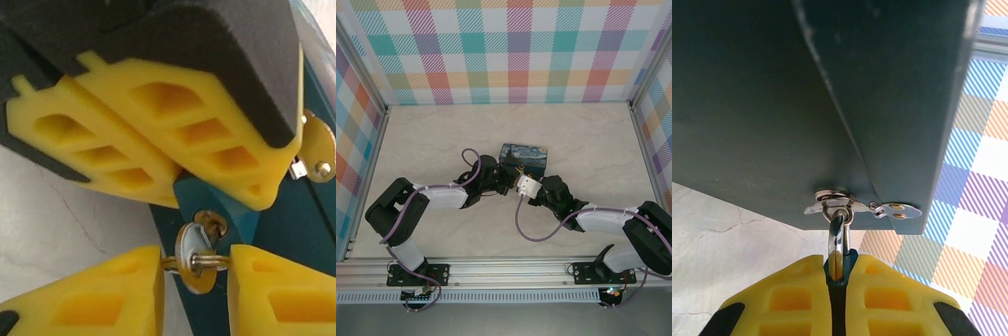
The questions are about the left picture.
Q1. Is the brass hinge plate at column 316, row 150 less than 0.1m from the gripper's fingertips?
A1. yes

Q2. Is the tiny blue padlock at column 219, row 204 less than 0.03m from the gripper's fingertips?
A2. yes

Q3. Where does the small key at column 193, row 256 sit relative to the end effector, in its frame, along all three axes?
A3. 0.001m left, 0.005m up, 0.001m back

